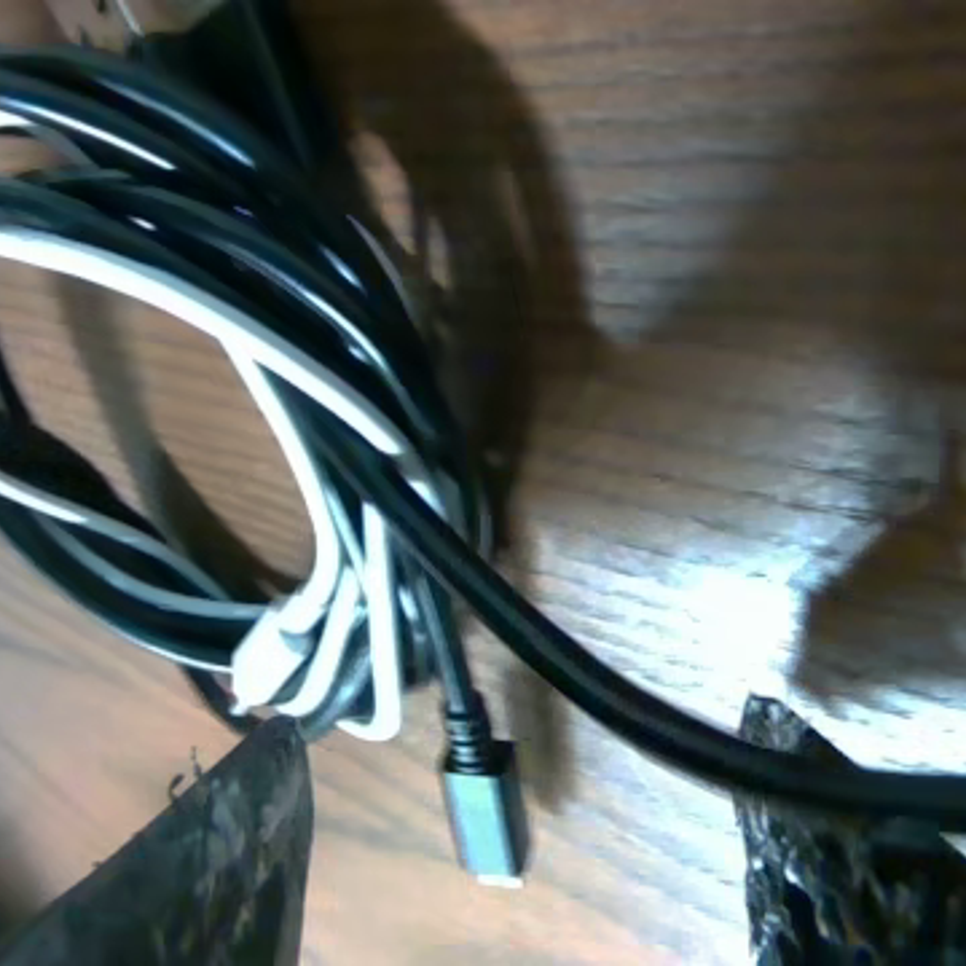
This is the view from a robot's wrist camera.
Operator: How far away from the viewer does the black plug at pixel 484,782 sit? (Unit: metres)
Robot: 0.129 metres or so.
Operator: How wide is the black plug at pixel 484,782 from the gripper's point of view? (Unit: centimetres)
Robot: I'd say 1.2 centimetres.
